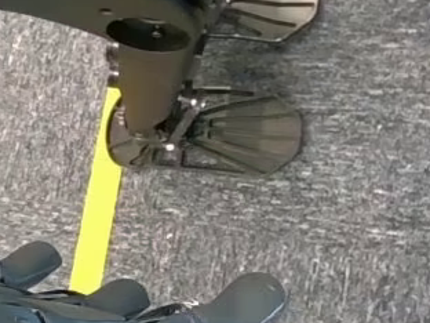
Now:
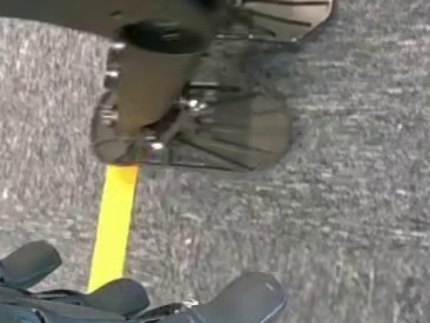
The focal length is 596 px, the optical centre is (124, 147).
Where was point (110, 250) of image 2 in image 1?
[94, 243]
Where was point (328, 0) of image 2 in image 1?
[313, 2]
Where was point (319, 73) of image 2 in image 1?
[302, 74]
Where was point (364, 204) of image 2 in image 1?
[342, 203]
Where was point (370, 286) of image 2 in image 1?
[345, 283]
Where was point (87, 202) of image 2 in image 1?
[72, 195]
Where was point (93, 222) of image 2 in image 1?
[77, 215]
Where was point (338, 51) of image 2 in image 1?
[322, 52]
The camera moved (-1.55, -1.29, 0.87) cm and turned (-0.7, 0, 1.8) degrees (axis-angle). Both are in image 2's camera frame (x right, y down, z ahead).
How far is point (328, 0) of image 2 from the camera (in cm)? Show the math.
In image 1: (313, 2)
Lens distortion: small
Corrected for the turn = (313, 2) rotated by (0.7, 0, -1.8) degrees = (309, -12)
Parallax in x = 309 - 328 = -19 px
Pixels from centre = 309 - 124 = 185 px
Depth = (focal length * move right - pixels from centre * move ahead) / parallax = (596 * (-1.55) - 185 * 0.87) / (-19) = (-923.8 - 160.95) / (-19) = -1084.75 / (-19) = 57.1 cm
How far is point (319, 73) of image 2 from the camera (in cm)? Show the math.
In image 1: (302, 74)
Lens distortion: small
Corrected for the turn = (302, 74) rotated by (0.7, 0, -1.8) degrees = (300, 61)
Parallax in x = 300 - 319 = -19 px
Pixels from centre = 300 - 124 = 176 px
Depth = (focal length * move right - pixels from centre * move ahead) / parallax = (596 * (-1.55) - 176 * 0.87) / (-19) = (-923.8 - 153.12) / (-19) = -1076.92 / (-19) = 56.7 cm
